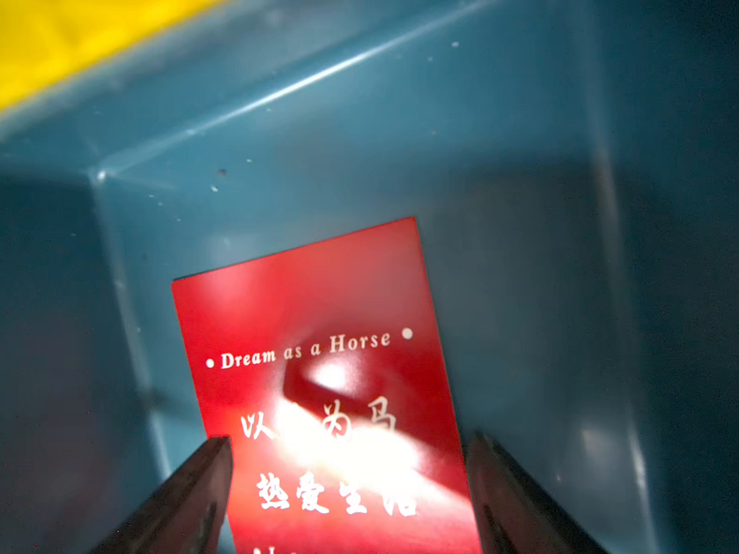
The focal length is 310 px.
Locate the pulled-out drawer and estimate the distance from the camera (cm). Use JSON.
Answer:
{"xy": [514, 287], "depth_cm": 9.5}

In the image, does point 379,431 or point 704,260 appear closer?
point 704,260

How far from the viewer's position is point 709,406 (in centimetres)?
8.5

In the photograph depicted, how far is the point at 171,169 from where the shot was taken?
0.117 m

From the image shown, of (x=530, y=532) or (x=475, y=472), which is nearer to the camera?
(x=530, y=532)

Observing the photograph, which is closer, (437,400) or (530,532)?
(530,532)

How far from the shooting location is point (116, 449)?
0.397 ft

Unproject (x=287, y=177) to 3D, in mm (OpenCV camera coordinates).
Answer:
(-29, -32, 107)

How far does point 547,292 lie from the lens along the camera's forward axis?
0.306ft

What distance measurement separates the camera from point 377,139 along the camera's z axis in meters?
0.099

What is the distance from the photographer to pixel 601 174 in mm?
88

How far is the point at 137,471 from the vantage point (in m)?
0.127

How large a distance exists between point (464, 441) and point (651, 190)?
0.275 feet

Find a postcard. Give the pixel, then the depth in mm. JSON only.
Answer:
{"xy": [309, 312], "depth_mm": 111}

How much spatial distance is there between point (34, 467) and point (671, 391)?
7.66 inches

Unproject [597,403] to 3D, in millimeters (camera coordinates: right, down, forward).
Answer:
(64, 34, 93)

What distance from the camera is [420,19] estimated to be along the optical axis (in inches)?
3.66

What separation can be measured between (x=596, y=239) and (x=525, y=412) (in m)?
0.051

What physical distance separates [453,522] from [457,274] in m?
0.078
